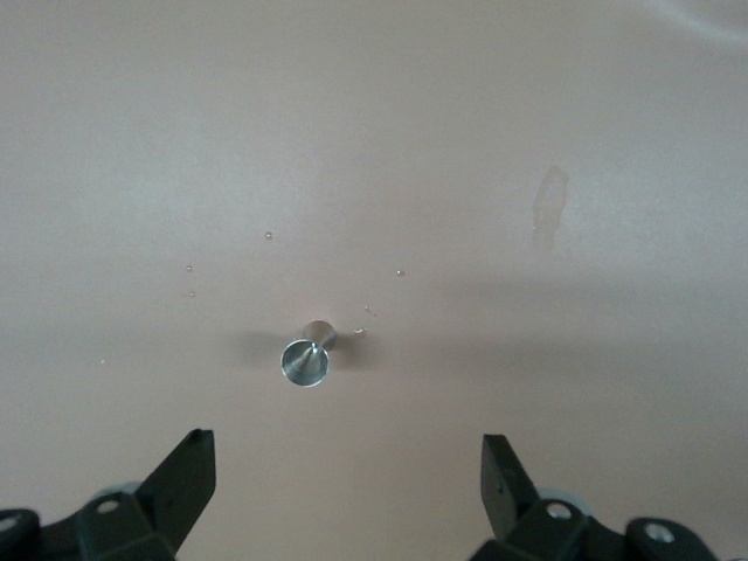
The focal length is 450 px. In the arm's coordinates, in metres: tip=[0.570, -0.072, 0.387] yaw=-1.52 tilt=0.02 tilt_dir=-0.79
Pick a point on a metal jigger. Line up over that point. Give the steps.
Metal jigger: at (305, 361)
Where the gripper would land: (364, 312)
Gap right in the picture ≈ -0.059 m
Gap up in the picture ≈ -0.034 m
Picture right, in the arm's axes = (cos(yaw), sin(yaw)) = (cos(-1.52), sin(-1.52)) = (0.051, -0.999)
Picture up, in the arm's axes = (-sin(yaw), cos(yaw)) = (0.999, 0.051)
Move = gap right × picture right + gap up × picture up = -0.059 × (0.051, -0.999) + (-0.034) × (0.999, 0.051) = (-0.037, 0.057) m
Goal = tip + move = (0.570, -0.072) + (-0.037, 0.057) = (0.533, -0.015) m
Distance to move = √((-0.037)² + 0.057²) = 0.068 m
Already lined up (within 0.02 m)? 0.068 ≥ 0.02, so no
